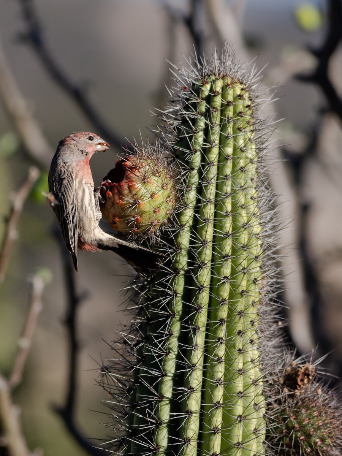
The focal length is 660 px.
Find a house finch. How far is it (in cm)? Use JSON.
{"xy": [84, 202], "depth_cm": 48.4}
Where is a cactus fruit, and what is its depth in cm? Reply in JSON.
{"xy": [139, 192], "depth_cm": 42.7}
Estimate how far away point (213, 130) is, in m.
0.446
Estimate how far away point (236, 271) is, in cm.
43.8
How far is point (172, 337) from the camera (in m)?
0.428
